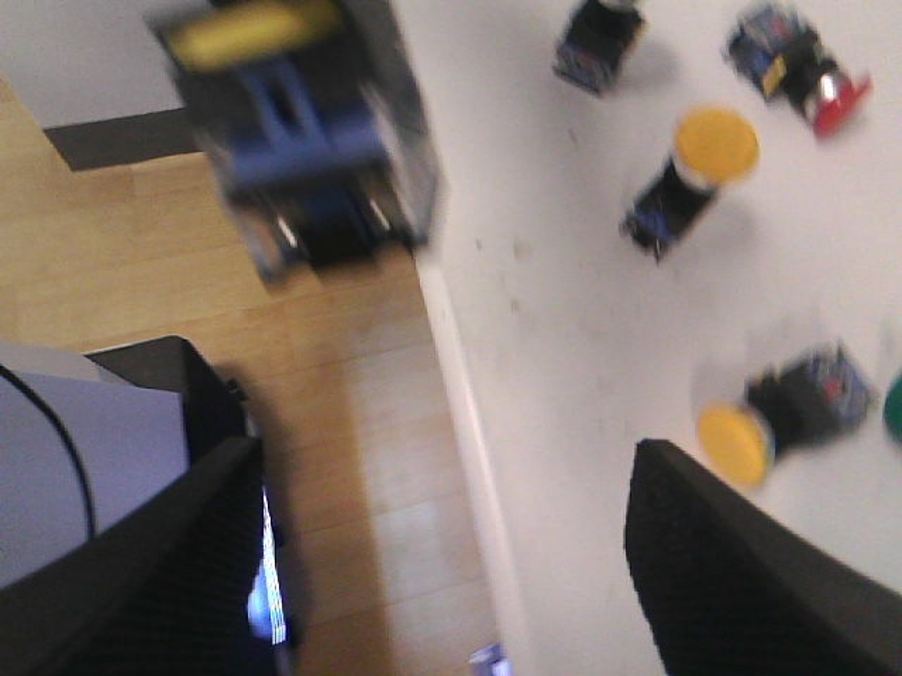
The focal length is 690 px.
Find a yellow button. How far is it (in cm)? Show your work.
Location: (715, 141)
Opposite edges: (682, 119), (751, 167)
Span in pixels = sqrt((751 - 682)**2 + (167 - 119)**2) = 84 px
Real span ~ 3.9 cm
Depth = focal length * real span / span in pixels = 690 * 3.9 / 84 = 32.0 cm
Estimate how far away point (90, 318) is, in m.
1.049
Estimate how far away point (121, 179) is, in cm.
112.2
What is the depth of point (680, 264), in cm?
38.0
